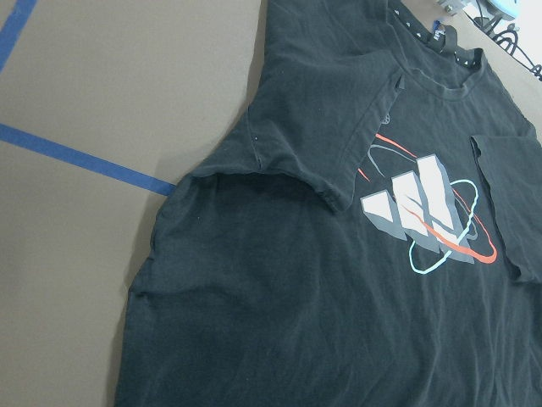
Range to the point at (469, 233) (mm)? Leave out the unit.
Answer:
446
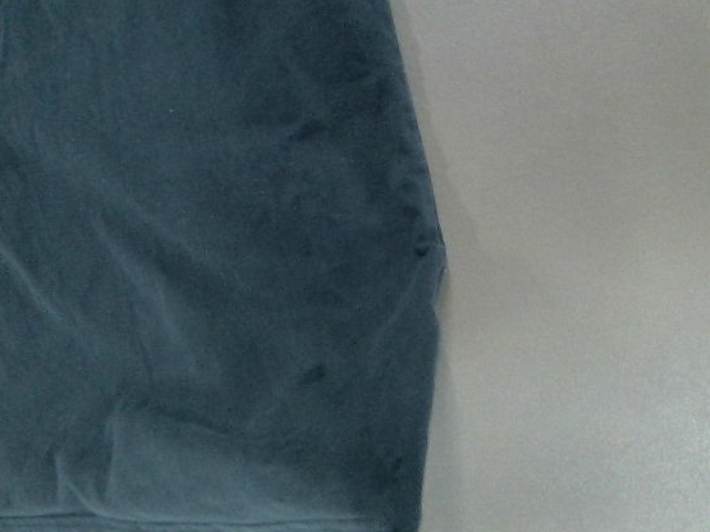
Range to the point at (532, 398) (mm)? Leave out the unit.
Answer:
254
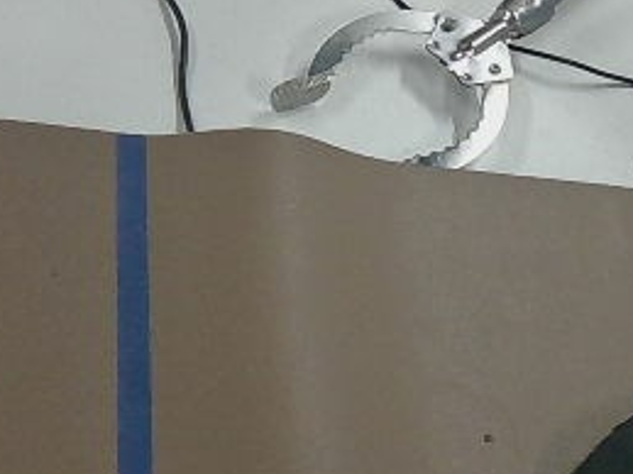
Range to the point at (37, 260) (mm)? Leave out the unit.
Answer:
381
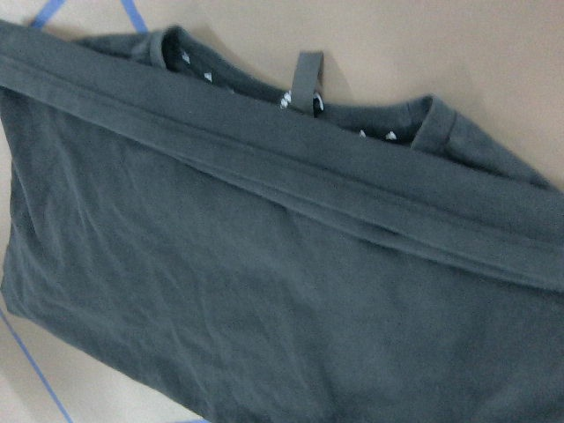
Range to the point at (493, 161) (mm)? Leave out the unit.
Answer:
234
